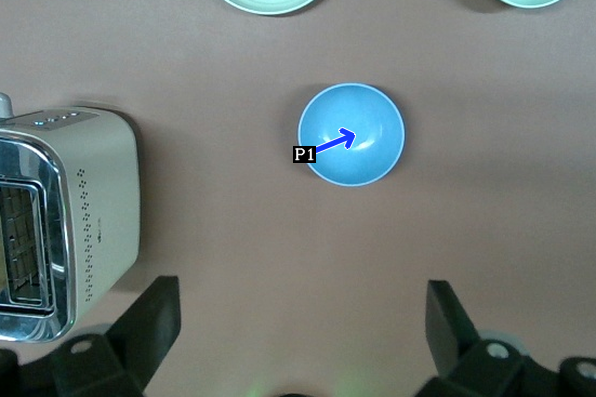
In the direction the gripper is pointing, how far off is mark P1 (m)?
The forward offset of mark P1 from the gripper's fingertips along the gripper's axis is 0.424 m.

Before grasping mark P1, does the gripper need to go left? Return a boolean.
False

